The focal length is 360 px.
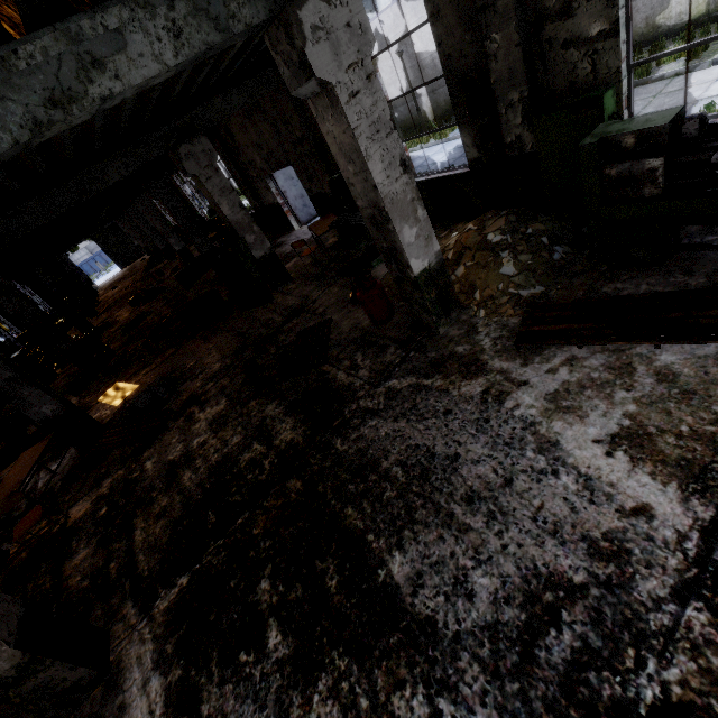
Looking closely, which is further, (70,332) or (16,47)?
(70,332)

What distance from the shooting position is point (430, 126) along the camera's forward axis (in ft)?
57.9

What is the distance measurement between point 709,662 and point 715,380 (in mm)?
2164

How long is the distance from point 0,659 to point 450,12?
9193mm

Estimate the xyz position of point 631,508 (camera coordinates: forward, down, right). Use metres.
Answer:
(2.72, 1.13, 2.06)

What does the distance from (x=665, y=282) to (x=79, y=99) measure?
19.1ft

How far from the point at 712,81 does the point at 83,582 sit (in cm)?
1443

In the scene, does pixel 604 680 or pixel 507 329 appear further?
pixel 507 329

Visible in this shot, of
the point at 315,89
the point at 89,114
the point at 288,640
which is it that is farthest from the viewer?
the point at 315,89

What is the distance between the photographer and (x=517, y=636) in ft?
8.15

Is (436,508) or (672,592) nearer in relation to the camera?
(672,592)

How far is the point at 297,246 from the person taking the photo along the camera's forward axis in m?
9.21

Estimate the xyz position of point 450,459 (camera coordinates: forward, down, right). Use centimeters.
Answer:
(373, 104, 95)

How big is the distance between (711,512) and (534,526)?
1.15 metres

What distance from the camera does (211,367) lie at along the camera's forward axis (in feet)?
27.3

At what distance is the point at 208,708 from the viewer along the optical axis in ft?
10.0

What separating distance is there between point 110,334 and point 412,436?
55.9 ft

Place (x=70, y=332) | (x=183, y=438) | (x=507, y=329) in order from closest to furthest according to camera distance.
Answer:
(x=507, y=329) < (x=183, y=438) < (x=70, y=332)

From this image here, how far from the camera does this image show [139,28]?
2627 millimetres

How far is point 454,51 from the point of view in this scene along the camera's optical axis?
18.5 feet

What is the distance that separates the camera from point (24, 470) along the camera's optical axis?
22.1 ft

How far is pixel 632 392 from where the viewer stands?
337 cm

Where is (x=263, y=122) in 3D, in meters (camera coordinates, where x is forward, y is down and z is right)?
(10.87, -7.15, -2.90)
